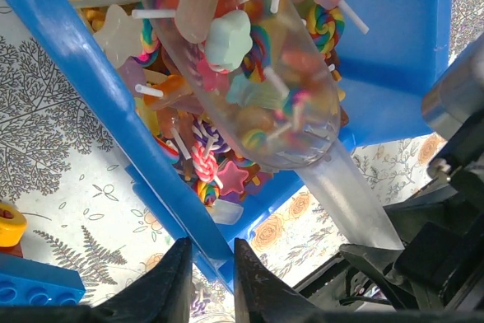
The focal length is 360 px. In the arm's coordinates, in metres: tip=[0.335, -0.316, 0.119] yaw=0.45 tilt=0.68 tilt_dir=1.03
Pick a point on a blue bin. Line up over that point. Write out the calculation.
Blue bin: at (394, 59)
Going straight down, the gripper lands at: (213, 246)
Gap right in the image ~ 0.119 m
Gap up in the image ~ 0.065 m
Image right, in the arm's axes = (cos(yaw), sin(yaw)) = (cos(0.45), sin(0.45)) = (0.900, 0.435)
Image up, in the arm's axes = (-sin(yaw), cos(yaw)) = (-0.435, 0.900)
Move = gap right * image right + gap up * image up = 0.119 * (0.900, 0.435) + 0.065 * (-0.435, 0.900) = (0.079, 0.110) m
Target = tip + move = (0.335, -0.316) + (0.079, 0.110) = (0.414, -0.206) m
Distance to move = sqrt(0.079**2 + 0.110**2) = 0.135 m
Lined up already (within 0.02 m)? 0.135 >= 0.02, so no
